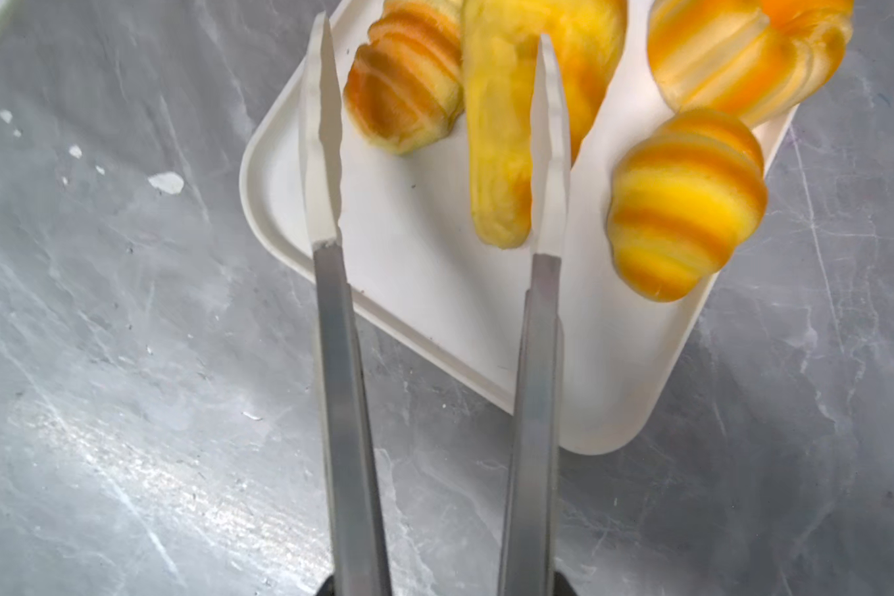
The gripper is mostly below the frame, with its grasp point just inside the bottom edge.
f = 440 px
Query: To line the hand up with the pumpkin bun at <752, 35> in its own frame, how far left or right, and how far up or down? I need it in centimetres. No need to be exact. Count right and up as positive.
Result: +14, +11
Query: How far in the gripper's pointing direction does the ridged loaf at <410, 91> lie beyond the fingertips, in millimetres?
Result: 148
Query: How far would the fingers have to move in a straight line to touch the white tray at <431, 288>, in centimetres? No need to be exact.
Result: 14
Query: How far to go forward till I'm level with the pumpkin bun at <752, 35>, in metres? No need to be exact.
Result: 0.17
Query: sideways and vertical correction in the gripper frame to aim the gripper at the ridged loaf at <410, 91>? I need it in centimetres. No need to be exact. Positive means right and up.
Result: -1, +9
